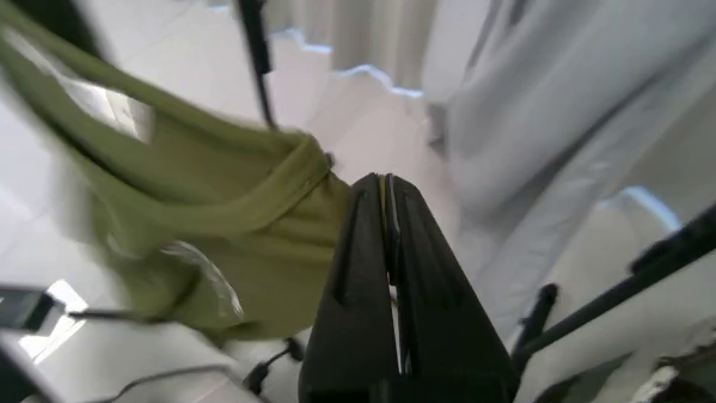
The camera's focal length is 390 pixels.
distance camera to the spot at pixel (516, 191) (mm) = 405
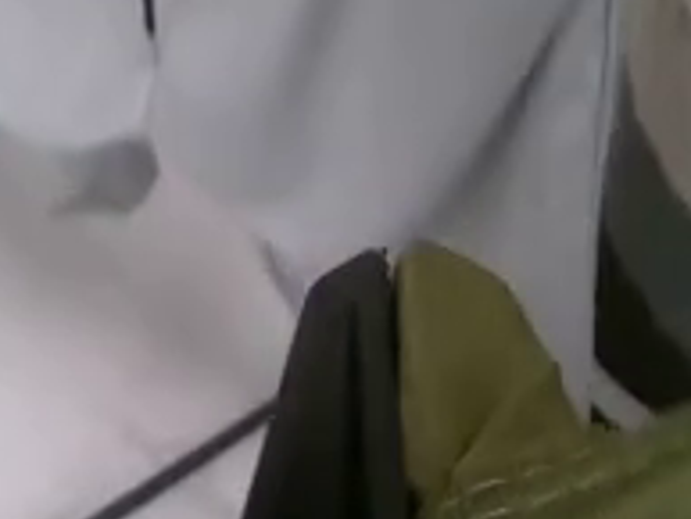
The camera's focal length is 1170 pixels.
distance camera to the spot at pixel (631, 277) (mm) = 1040
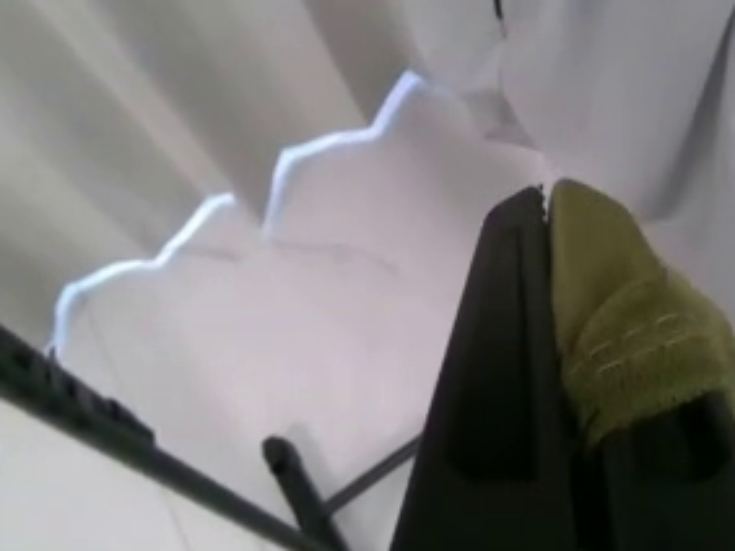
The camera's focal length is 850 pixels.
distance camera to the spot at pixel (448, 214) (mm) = 1289
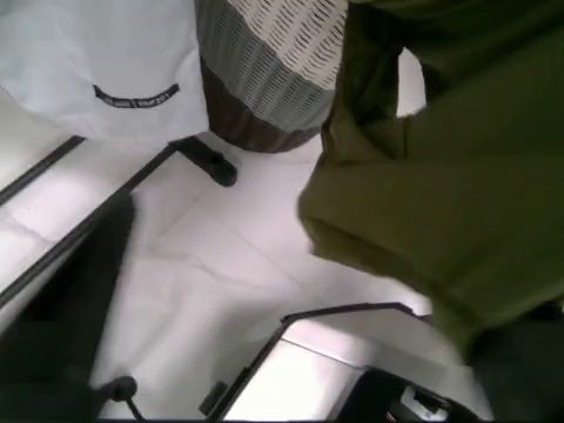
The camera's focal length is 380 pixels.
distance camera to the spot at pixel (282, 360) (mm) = 418
